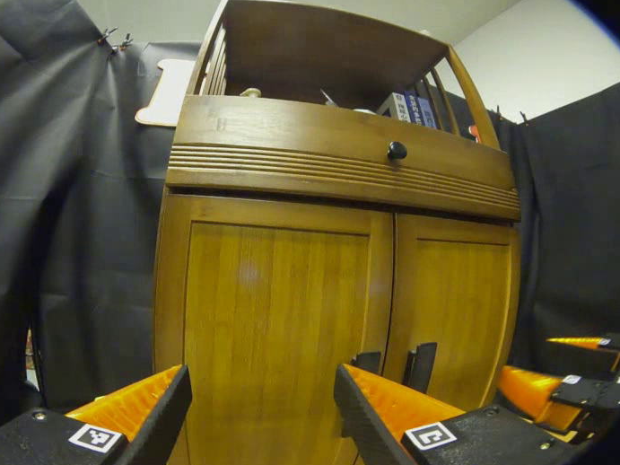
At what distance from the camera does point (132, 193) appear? 622 millimetres
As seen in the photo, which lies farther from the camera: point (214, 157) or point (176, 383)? Point (214, 157)
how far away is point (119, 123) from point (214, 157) 595 millimetres
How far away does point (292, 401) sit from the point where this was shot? 284 millimetres
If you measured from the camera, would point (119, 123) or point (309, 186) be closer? Point (309, 186)
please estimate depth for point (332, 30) 532 millimetres
